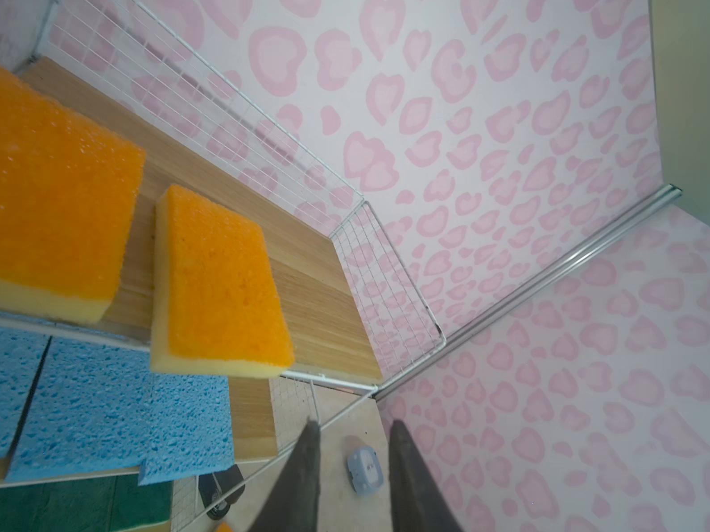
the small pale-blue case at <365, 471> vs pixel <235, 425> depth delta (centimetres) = 38
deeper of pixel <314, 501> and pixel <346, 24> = pixel <346, 24>
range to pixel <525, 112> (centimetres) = 51
